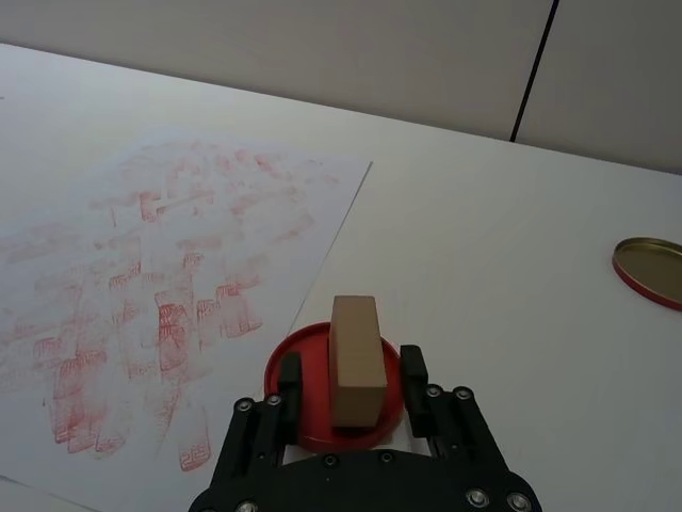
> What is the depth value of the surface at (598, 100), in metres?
0.396 metres
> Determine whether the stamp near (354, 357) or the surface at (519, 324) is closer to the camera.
the stamp near (354, 357)
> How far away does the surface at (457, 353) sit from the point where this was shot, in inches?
8.3 inches
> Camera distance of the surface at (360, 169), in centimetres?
35.5 centimetres
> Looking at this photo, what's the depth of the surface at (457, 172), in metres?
0.360 metres
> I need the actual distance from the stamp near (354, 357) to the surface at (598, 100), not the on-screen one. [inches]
15.2 inches
